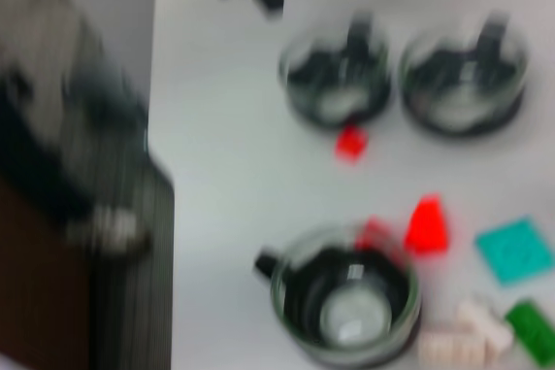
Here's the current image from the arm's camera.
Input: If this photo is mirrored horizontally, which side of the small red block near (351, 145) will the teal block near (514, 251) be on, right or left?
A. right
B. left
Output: B
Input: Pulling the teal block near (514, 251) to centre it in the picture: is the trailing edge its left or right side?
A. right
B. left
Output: A
